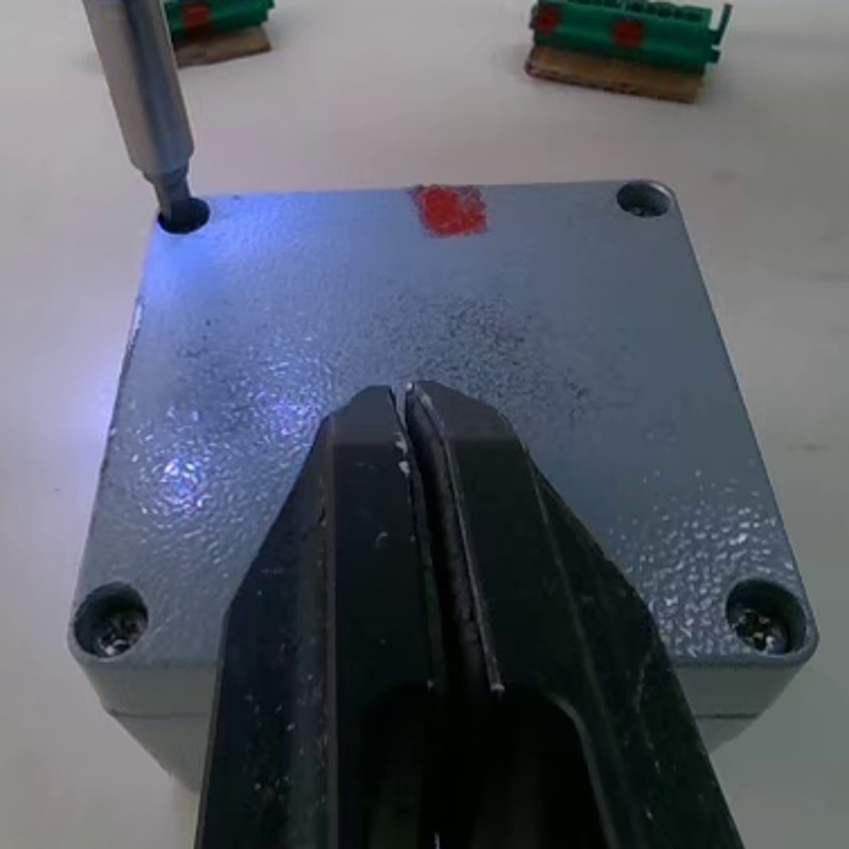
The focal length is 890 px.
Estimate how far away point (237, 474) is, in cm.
10.4
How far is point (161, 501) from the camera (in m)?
0.102
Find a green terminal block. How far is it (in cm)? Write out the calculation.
Location: (573, 19)
Endpoints: (533, 17), (718, 40)
Apparent span = sqrt((718 - 533)^2 + (40 - 17)^2) = 186 px
True span ≈ 4.5 cm
Depth = focal length * true span / apparent span = 890 * 4.5 / 186 = 21.5 cm
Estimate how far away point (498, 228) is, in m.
0.129
